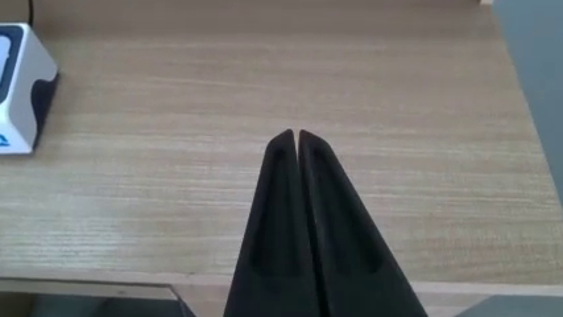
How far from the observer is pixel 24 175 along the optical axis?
383 mm

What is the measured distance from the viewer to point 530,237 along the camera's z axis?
14.98 inches

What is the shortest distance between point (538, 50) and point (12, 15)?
1.49m

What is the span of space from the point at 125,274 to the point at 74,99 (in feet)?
0.63

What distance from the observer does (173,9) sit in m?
0.50

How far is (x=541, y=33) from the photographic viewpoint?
1478 millimetres

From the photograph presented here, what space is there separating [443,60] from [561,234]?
205 millimetres

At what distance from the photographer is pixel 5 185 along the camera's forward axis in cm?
37.6

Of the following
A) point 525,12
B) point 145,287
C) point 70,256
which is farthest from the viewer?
point 525,12

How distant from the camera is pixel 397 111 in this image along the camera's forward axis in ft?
1.44

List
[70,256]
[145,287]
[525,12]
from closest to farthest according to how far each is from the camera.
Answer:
1. [70,256]
2. [145,287]
3. [525,12]

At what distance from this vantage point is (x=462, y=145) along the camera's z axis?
0.42 metres

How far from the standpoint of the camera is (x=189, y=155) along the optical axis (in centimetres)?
40.2

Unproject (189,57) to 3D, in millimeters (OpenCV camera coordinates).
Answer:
(-100, -108, 463)

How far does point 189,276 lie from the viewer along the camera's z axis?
1.157ft

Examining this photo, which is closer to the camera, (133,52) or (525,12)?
(133,52)

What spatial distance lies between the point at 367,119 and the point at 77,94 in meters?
0.29

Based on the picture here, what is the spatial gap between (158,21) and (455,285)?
0.40 metres

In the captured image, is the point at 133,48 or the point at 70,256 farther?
the point at 133,48

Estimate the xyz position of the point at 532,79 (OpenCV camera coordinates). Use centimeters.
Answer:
(76.7, -24.1, 137.4)

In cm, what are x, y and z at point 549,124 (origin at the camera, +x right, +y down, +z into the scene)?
(76.6, -9.6, 128.4)

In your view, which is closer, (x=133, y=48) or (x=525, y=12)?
(x=133, y=48)

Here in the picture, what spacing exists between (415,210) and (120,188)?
26.3 centimetres
